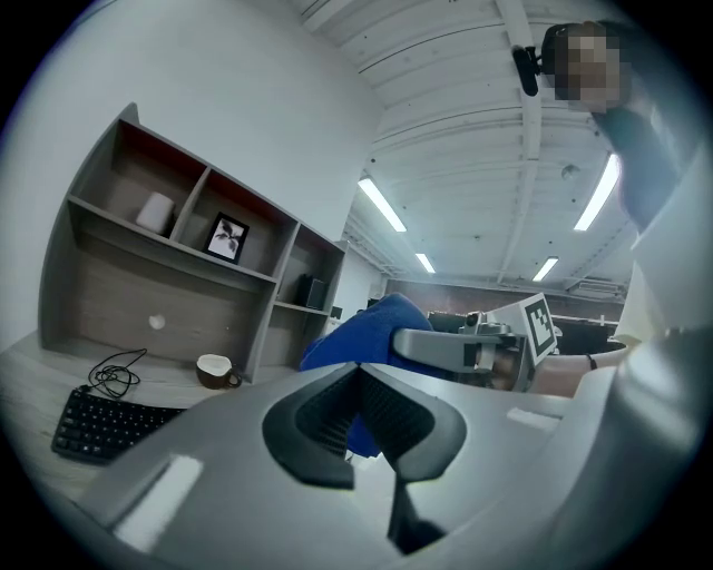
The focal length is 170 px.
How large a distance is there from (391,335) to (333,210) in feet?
2.81

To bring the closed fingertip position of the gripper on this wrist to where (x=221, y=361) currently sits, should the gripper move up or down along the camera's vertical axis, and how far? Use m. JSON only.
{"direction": "down", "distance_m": 0.174}

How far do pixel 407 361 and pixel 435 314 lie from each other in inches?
101.65

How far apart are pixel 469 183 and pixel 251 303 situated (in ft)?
8.91

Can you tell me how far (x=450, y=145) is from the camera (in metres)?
1.43

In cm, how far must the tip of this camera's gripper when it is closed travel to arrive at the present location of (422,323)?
8.4

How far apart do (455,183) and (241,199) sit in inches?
99.98

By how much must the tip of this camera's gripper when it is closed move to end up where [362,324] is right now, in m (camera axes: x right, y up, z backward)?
(-0.002, 0.016, -0.040)

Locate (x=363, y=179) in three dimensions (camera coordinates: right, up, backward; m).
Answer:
(0.088, 1.221, -1.793)

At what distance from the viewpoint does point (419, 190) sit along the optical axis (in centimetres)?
228.1

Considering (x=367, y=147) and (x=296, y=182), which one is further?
(x=367, y=147)

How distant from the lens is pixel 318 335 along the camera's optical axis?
0.69m

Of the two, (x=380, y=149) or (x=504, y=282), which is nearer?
(x=380, y=149)

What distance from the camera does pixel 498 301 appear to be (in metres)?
4.15

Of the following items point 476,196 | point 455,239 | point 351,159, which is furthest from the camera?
point 455,239

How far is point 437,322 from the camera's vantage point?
91.72 inches

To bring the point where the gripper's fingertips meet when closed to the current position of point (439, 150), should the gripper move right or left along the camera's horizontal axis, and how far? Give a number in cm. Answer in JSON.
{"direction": "right", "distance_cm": 97.4}

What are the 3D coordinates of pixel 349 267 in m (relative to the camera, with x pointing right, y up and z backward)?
(-0.213, 0.463, -5.010)

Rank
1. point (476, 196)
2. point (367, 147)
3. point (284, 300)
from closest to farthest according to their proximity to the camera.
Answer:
point (284, 300) → point (367, 147) → point (476, 196)

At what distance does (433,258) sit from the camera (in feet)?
13.86

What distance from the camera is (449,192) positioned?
6.926ft

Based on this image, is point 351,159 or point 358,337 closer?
point 358,337

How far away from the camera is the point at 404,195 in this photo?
8.084 ft

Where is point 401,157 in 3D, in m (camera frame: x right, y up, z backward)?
(0.581, 1.616, -1.819)

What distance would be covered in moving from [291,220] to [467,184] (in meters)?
2.48

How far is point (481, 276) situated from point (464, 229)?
244.5 cm

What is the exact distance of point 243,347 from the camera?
0.53m
